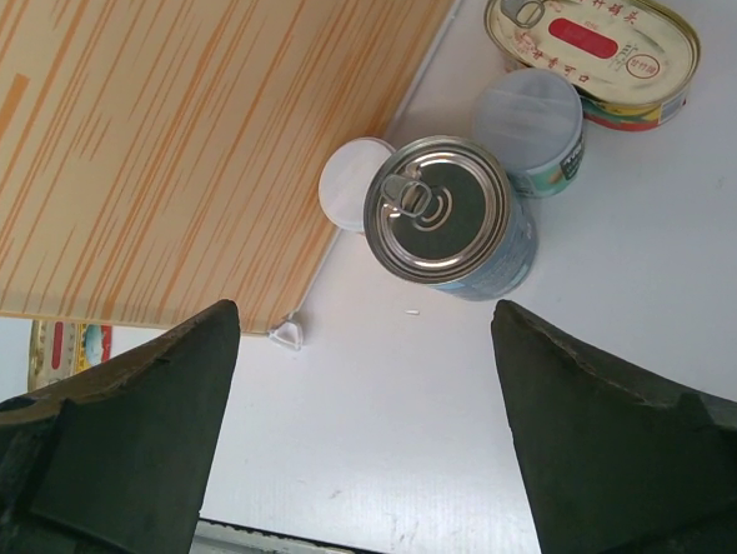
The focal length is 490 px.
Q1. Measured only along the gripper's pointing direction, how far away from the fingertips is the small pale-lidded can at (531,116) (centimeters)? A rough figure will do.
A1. about 17 cm

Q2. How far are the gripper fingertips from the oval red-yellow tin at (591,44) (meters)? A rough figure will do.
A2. about 0.27 m

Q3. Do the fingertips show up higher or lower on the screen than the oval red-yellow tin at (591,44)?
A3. lower

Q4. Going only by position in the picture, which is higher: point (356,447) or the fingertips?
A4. the fingertips

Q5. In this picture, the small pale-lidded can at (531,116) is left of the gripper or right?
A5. right

